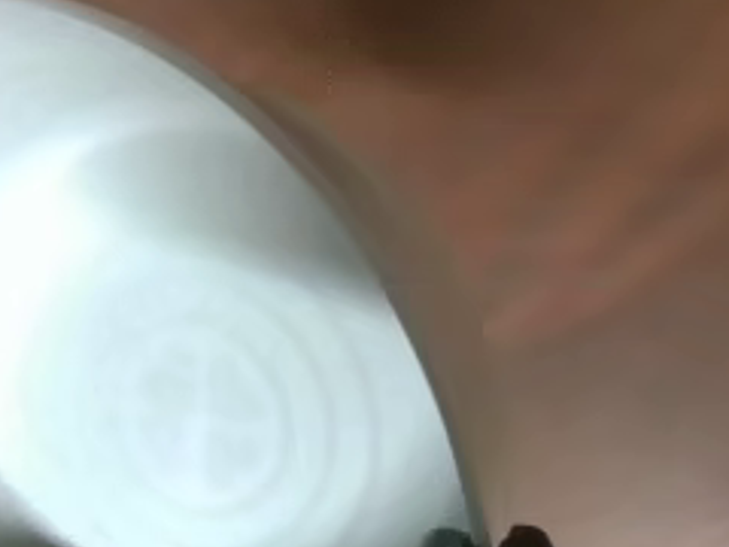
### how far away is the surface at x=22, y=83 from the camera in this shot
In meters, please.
It's roughly 0.131 m from the lens.

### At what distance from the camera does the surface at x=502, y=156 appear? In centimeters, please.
Depth: 28.0 cm.

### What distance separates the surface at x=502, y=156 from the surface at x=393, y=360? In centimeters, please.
It comes to 15.9 cm.

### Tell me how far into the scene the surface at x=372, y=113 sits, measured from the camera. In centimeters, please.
Depth: 29.4 cm.

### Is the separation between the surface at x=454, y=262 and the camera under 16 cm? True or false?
false

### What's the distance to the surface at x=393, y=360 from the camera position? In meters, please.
It's 0.132 m away.

